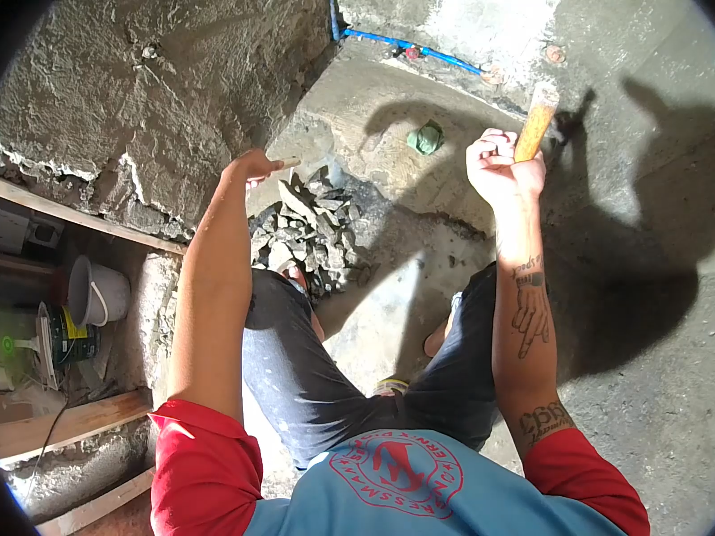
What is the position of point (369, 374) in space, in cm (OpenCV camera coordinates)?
(3.3, 31.6, 77.1)

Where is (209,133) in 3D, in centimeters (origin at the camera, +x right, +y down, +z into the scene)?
(-40.3, -36.3, 59.8)

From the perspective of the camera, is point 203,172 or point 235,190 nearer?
point 235,190

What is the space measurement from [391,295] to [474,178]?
53.0cm

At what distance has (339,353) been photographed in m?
0.786

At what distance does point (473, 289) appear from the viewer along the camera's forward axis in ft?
1.276

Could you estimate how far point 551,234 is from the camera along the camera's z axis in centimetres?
69.8

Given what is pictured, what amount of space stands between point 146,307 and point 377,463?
0.930 metres

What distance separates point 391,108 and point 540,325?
0.844 meters

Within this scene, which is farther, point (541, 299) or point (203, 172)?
point (203, 172)

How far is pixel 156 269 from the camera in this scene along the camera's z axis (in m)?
0.783

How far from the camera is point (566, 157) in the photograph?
664mm

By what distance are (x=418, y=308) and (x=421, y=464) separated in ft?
1.850

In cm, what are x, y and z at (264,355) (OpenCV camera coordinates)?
(-11.6, 10.6, 31.3)

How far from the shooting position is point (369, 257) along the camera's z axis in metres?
0.813

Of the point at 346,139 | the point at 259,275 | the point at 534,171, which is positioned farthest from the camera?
the point at 346,139

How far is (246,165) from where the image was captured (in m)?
0.403

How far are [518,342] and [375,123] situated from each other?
812 millimetres

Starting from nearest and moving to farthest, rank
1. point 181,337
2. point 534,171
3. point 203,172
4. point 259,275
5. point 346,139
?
point 181,337, point 534,171, point 259,275, point 203,172, point 346,139

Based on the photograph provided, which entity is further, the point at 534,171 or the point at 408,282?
the point at 408,282

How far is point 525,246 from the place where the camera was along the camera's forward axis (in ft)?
0.873

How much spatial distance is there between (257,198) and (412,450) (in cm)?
84.7

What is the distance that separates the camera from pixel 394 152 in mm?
815
